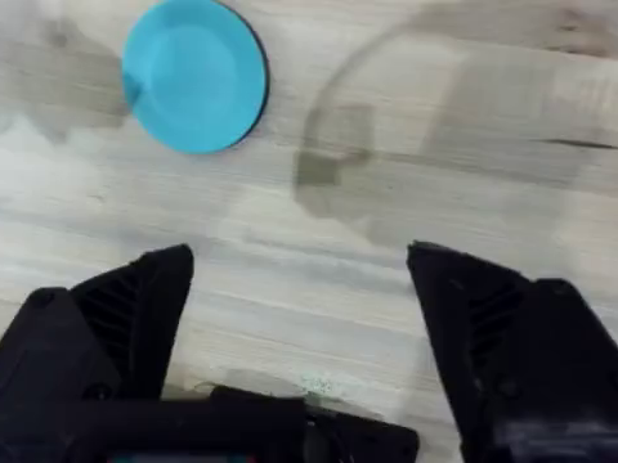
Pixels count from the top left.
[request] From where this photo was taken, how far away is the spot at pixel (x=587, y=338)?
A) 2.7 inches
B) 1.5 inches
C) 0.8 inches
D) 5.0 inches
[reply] D
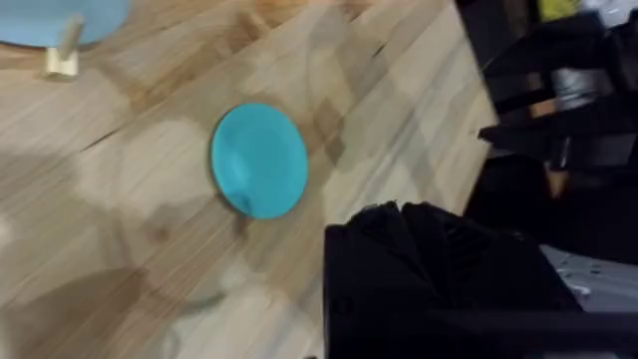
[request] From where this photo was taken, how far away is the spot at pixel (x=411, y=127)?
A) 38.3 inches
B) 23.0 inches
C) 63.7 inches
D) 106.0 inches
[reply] B
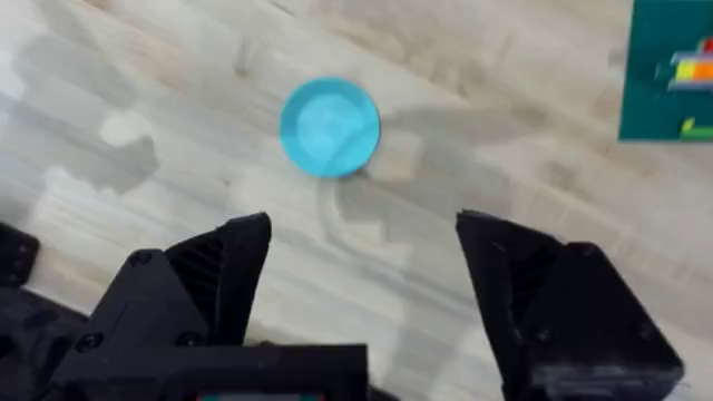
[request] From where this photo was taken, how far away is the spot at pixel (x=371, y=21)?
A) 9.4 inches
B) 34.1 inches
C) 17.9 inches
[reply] C
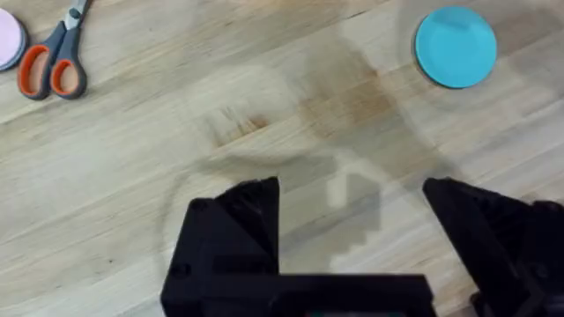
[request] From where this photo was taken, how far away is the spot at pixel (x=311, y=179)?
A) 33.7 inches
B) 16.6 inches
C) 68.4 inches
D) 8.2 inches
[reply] B
